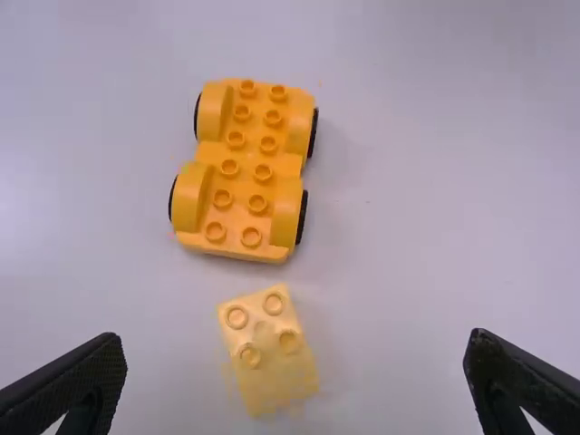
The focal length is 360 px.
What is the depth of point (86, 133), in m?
0.197
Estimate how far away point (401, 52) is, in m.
0.235
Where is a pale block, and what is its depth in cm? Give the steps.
Position in the image: (265, 350)
Opposite edges: (249, 295), (288, 407)
Span in the image = sqrt((288 - 249)**2 + (407 - 295)**2) = 119 px
Actual span ~ 5.2 cm
Depth = focal length * actual span / span in the image = 360 * 5.2 / 119 = 15.7 cm
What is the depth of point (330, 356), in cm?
16.4
